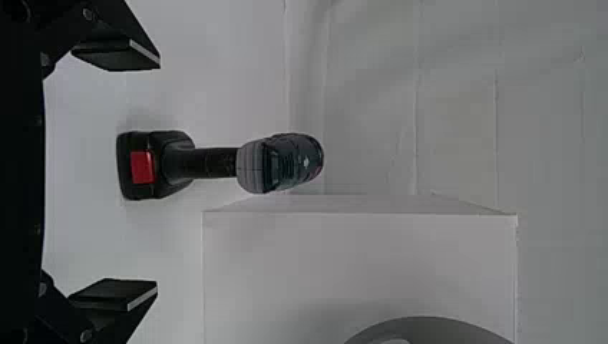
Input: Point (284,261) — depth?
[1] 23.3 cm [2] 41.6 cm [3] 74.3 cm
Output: 2
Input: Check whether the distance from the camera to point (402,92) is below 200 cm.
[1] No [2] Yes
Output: 2
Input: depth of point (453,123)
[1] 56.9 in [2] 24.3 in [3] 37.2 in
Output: 3
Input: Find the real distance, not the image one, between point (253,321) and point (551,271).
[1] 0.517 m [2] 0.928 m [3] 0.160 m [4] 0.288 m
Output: 2
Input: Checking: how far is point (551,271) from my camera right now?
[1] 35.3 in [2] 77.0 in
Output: 1
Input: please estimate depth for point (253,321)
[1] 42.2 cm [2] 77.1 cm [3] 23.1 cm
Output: 1
